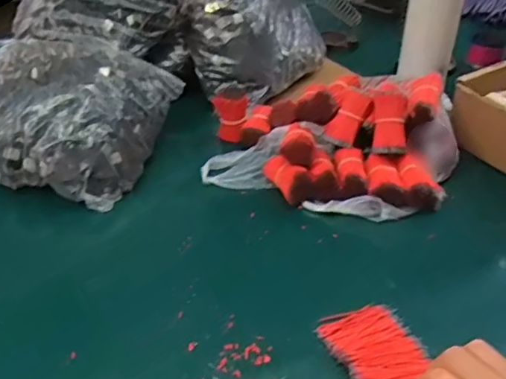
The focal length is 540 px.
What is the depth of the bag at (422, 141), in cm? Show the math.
Edges: (201, 178), (451, 104)
True size ~ 32.1 cm
Size in the image = sqrt((451 - 201)**2 + (178 - 104)**2) = 261 px
Distance from the camera = focal length * true size / size in the image = 540 * 32.1 / 261 = 66.4 cm
